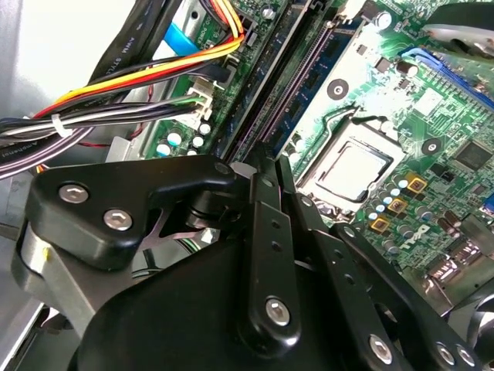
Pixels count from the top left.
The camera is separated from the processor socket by 0.19 m.
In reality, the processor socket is 0.05 m wide.
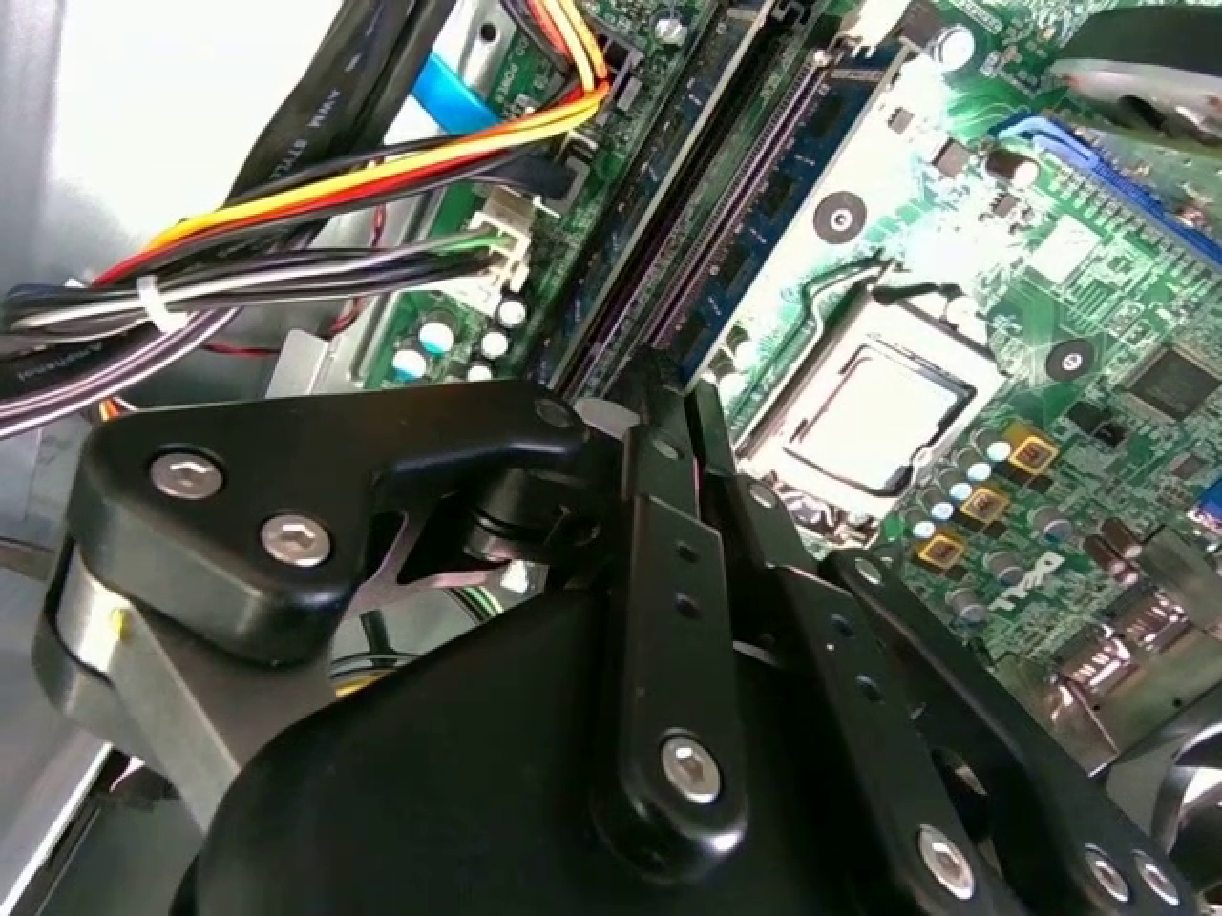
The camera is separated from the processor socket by 0.19 m.
